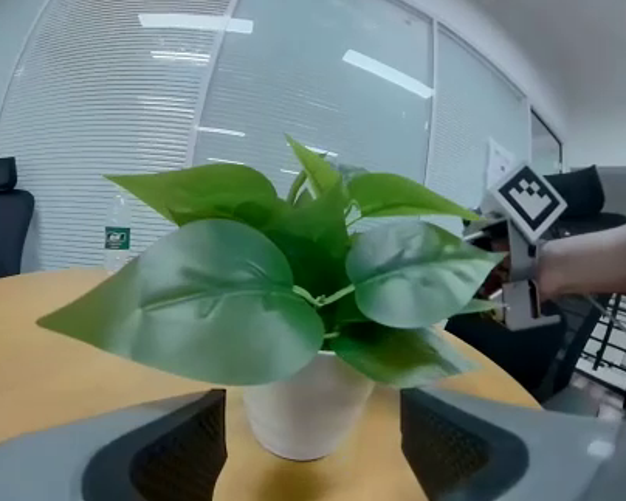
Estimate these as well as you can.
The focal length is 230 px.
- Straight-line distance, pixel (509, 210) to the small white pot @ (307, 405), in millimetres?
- 227 mm.
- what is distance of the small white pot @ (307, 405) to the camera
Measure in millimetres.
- 112 mm.
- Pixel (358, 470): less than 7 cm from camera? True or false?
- False.
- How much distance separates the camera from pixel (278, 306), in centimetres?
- 8.1 cm.
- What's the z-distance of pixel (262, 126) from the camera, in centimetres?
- 90.5 cm.
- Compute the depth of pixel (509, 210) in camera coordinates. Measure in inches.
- 6.8 in.
